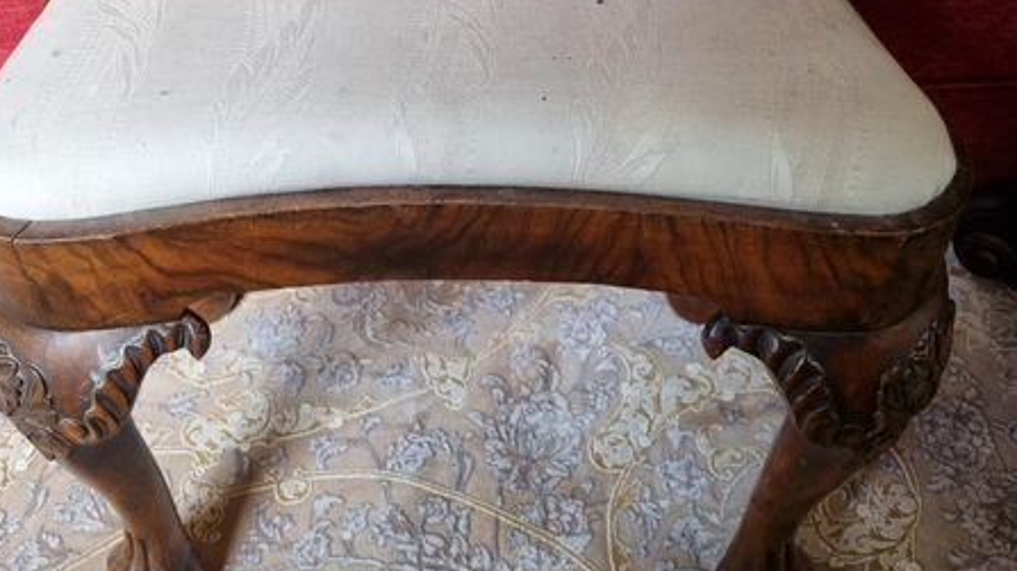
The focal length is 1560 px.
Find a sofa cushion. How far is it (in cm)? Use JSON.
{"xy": [453, 37], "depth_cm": 87.7}
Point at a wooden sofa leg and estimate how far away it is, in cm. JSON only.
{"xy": [101, 444], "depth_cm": 94.1}
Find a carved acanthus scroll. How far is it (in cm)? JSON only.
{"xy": [98, 392], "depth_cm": 88.8}
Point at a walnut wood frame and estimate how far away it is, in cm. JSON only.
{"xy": [695, 253], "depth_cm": 85.4}
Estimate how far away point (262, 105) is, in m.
0.841
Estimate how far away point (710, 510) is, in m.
1.132
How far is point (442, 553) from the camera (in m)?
1.104
